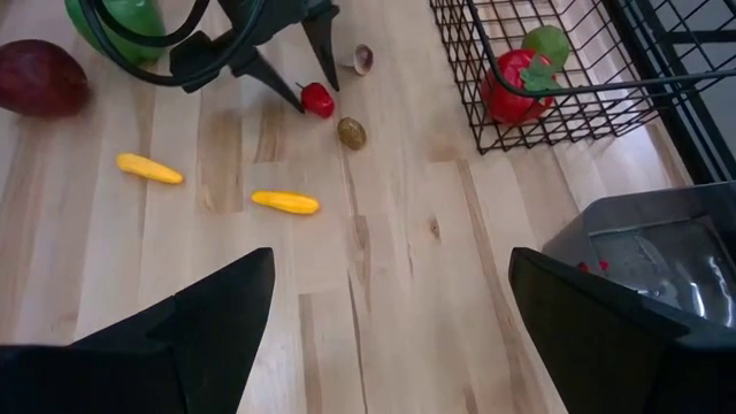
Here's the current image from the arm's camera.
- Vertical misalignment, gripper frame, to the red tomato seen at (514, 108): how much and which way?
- up by 17 millimetres
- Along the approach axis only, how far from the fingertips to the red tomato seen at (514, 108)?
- 263 millimetres
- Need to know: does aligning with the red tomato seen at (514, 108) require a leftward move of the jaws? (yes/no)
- no
